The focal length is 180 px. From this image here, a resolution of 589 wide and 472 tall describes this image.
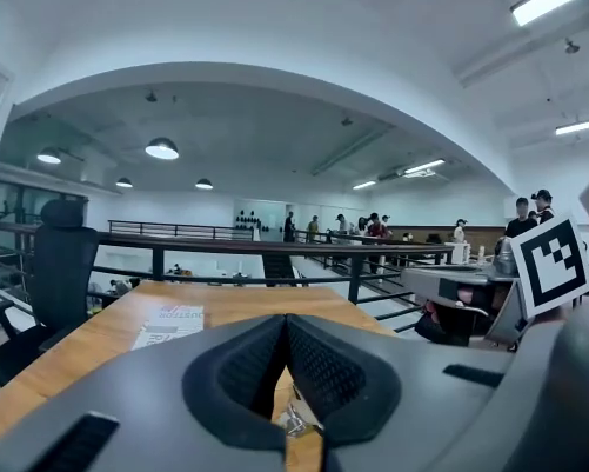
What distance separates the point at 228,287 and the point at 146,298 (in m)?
0.41

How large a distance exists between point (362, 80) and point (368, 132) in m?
3.62

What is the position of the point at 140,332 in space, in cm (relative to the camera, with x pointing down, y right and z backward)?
(26.4, -40.6, -34.8)

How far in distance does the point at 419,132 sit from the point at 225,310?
2.48 metres

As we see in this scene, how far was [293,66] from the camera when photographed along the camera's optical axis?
40.88 inches

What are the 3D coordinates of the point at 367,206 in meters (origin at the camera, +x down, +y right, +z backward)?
(-1.230, 3.096, -7.211)

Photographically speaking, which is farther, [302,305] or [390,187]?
[390,187]

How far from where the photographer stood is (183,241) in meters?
0.95

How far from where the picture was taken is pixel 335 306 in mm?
815

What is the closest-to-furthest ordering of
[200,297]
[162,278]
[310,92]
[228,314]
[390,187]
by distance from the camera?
[228,314]
[200,297]
[162,278]
[310,92]
[390,187]

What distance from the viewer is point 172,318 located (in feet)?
1.52

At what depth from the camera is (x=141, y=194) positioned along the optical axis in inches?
206.29

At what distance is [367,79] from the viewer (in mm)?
1244

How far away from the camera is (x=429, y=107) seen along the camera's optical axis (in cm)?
152.0

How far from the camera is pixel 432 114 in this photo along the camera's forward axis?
60.13 inches

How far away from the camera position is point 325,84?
1.15 meters

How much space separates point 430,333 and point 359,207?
21.685 feet

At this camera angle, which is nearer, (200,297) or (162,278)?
(200,297)

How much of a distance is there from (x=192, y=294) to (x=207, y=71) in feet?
5.11

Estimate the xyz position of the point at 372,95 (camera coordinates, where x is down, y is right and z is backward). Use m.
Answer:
(-1.234, 0.706, -1.259)

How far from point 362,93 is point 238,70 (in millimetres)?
1042

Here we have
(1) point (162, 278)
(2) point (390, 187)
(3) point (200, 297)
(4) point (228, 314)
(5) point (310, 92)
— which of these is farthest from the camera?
(2) point (390, 187)
